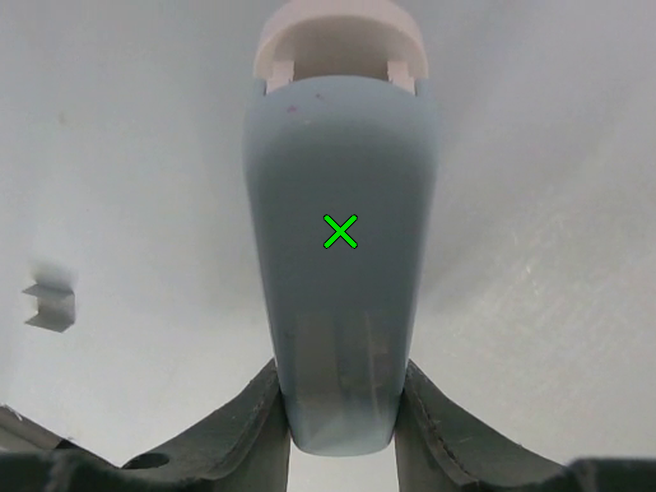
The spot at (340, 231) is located 7.9cm from the end effector's fingertips.
